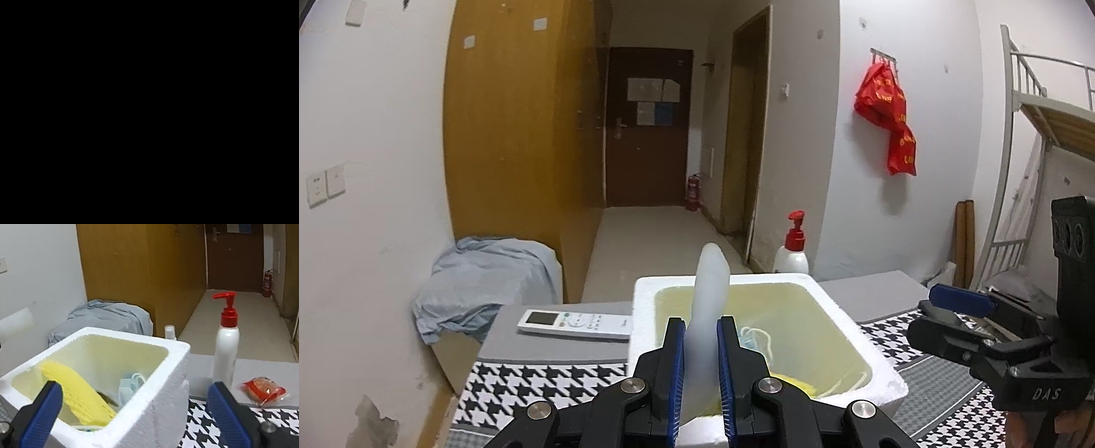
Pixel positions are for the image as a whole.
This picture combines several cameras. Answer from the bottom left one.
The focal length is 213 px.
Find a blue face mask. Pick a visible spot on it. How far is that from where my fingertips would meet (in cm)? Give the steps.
Where the fingertips would meet: pixel (136, 384), depth ≈ 12.9 cm
Blue face mask: pixel (131, 384), depth ≈ 28.2 cm
Forward = object depth - fingertip depth = 28.2 - 12.9 = 15.3 cm
Right of the fingertips ≈ -0.6 cm
Down from the fingertips ≈ 4.3 cm
Distance = sqrt(forward^2 + right^2 + down^2) = sqrt(15.3^2 + (-0.6)^2 + 4.3^2) = 15.9 cm
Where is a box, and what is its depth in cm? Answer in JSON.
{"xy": [134, 440], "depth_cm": 15.0}
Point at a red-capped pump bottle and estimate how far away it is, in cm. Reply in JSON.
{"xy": [226, 343], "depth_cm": 30.2}
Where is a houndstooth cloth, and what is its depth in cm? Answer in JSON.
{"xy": [290, 423], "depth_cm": 26.5}
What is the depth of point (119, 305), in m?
1.556
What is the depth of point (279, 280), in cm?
251.1
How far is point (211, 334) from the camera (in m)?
2.188
